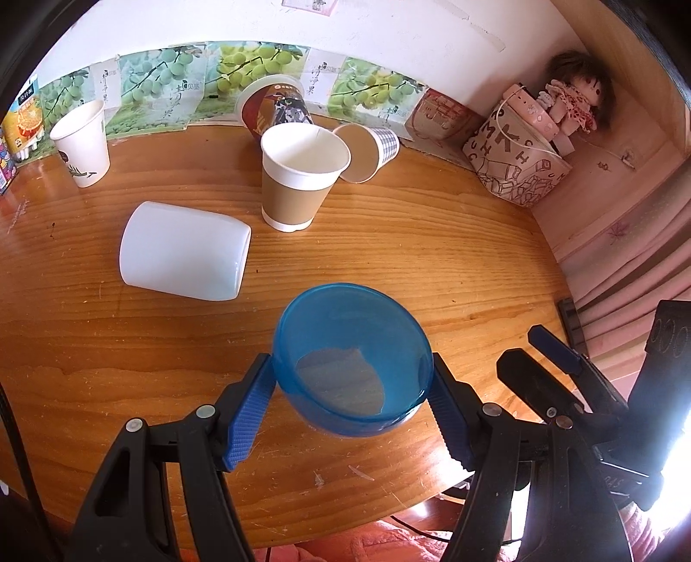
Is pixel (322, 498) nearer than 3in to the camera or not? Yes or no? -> No
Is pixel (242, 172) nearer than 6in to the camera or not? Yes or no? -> No
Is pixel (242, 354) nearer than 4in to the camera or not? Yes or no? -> No
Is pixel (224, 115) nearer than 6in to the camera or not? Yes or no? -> No
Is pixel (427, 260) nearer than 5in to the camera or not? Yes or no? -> No
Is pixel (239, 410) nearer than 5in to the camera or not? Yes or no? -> Yes
